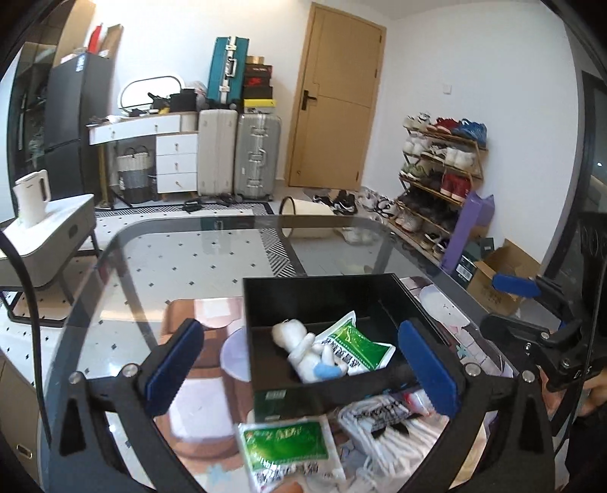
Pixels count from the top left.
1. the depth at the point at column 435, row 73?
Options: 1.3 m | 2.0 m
1.3 m
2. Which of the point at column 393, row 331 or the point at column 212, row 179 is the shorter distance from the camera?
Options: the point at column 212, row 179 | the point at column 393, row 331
the point at column 393, row 331
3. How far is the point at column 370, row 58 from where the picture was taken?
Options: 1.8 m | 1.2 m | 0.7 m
1.8 m
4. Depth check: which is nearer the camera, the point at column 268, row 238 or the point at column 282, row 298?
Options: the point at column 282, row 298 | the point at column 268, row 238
the point at column 282, row 298
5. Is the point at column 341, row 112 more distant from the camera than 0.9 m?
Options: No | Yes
Yes
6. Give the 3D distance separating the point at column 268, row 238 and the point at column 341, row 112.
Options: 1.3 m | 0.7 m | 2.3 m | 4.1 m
2.3 m
